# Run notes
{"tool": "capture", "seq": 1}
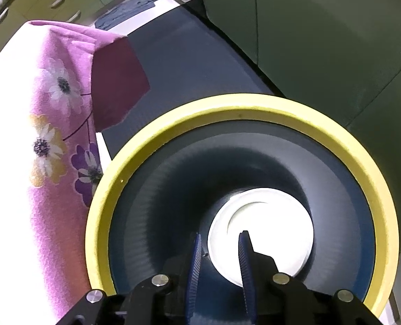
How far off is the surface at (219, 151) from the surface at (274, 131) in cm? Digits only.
4.7
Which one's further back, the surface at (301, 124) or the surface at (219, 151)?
surface at (219, 151)
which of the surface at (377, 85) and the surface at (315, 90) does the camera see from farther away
surface at (315, 90)
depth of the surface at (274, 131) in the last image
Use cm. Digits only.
15.4
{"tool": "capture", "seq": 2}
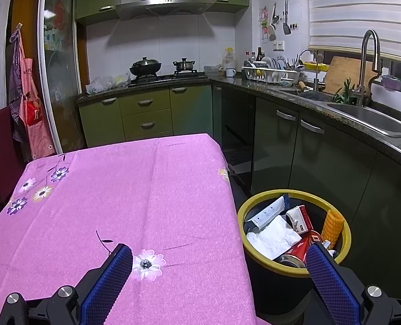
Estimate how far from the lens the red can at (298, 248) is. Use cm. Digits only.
32.1
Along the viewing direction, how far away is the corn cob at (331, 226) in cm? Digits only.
34.9
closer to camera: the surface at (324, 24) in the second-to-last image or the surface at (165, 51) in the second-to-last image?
surface at (324, 24) in the second-to-last image
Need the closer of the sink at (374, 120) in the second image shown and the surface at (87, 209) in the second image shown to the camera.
surface at (87, 209) in the second image shown
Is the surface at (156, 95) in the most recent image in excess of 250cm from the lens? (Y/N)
N
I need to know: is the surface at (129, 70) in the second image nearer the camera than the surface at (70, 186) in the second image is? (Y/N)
N
